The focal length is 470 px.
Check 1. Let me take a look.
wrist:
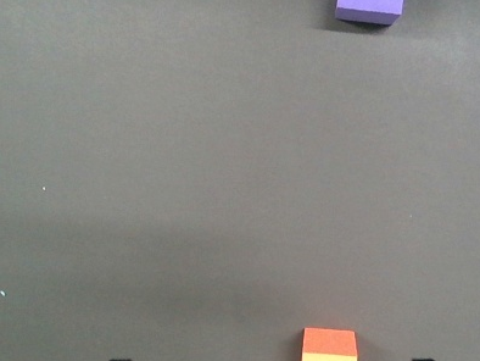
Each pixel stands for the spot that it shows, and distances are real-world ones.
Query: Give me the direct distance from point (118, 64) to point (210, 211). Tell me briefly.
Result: Around 0.192 metres, point to point.
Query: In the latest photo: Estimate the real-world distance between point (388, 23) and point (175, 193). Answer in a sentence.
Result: It's about 0.297 metres.
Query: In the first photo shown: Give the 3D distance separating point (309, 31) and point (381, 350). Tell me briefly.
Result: Somewhere around 0.380 metres.
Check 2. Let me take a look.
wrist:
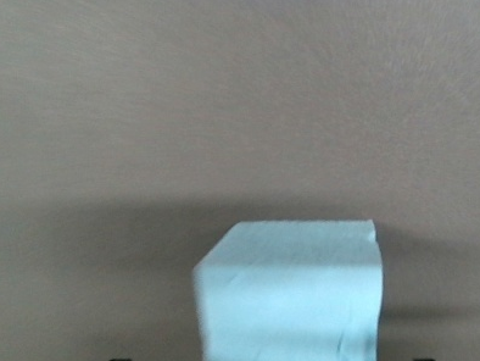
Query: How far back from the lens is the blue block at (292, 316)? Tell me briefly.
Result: About 0.137 metres.
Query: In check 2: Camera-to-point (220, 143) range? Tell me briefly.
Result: Close to 0.201 metres.
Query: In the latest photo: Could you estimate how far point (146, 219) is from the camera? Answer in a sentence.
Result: Point (146, 219) sits about 0.213 metres away.
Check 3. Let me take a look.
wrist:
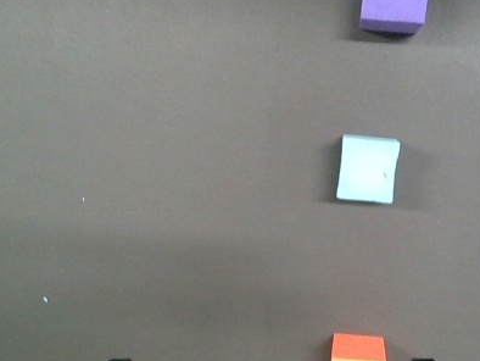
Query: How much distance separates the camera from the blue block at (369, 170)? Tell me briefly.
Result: About 0.491 metres from the camera.
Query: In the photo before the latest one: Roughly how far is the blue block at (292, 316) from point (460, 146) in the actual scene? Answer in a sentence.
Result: I'd say 0.100 metres.
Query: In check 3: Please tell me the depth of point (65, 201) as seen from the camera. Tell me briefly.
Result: Maybe 0.619 metres.
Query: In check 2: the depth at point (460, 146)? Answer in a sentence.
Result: The camera is 0.180 metres from point (460, 146).
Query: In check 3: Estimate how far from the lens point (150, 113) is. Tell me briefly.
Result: Estimated at 0.576 metres.
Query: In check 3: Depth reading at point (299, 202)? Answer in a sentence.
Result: I'd say 0.548 metres.
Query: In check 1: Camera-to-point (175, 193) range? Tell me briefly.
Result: 0.559 metres or so.
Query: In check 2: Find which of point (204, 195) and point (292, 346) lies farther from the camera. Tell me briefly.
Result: Point (204, 195).
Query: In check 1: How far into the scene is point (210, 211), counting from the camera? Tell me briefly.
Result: Close to 0.556 metres.
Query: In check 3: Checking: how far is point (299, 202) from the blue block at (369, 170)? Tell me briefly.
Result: Close to 0.097 metres.
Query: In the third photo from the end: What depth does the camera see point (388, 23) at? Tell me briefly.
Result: Estimated at 0.477 metres.
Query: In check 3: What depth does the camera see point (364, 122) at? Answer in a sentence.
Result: Its depth is about 0.519 metres.
